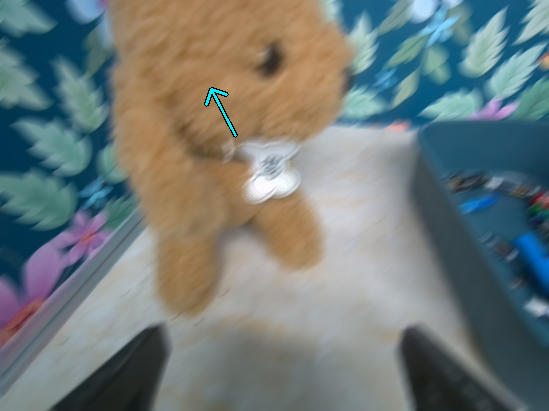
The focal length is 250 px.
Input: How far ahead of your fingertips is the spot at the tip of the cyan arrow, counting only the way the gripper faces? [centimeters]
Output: 7.4 centimeters
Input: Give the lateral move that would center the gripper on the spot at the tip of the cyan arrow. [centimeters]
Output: 4.0 centimeters left
